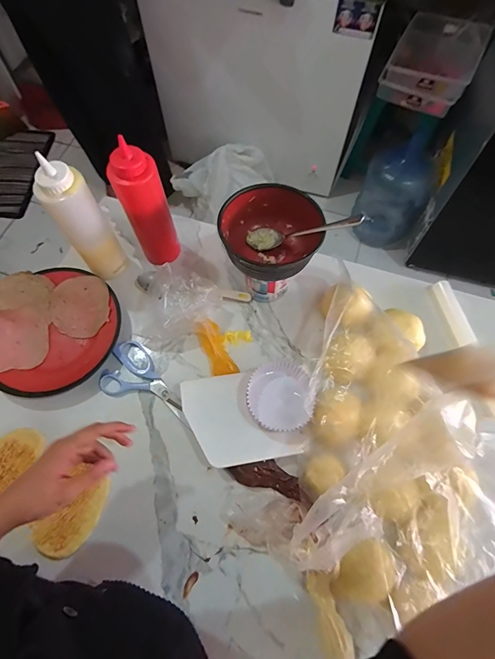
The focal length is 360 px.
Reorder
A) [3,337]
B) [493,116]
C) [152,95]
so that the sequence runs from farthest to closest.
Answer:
[152,95] → [493,116] → [3,337]

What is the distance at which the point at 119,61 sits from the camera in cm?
148.6

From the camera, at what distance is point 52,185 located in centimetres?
45.1

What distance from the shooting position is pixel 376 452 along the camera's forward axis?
0.356 meters

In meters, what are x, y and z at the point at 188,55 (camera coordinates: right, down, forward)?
(-0.231, -1.084, 1.427)

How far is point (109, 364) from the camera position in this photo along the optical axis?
0.558 m

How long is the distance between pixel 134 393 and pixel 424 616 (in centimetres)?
42.6

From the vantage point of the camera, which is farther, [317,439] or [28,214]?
[28,214]

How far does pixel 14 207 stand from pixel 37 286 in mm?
1681

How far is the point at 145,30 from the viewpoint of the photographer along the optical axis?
1.401 metres

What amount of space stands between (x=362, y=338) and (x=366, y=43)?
115.4cm

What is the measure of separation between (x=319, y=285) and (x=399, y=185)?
1.070 m

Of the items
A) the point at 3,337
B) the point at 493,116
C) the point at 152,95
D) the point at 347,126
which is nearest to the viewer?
the point at 3,337

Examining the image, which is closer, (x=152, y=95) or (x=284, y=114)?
(x=284, y=114)

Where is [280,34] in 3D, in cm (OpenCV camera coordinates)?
(10.9, -97.7, 119.5)

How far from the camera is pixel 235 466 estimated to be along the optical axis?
472 mm

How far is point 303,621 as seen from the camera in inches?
16.26

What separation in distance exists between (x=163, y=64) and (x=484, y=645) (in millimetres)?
1911

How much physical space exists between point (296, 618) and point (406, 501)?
0.620 ft

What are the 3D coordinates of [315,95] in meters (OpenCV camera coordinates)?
(0.256, -0.881, 1.357)

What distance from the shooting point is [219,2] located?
120.1cm

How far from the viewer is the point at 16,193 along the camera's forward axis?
1.905 metres

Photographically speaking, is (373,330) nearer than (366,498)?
No
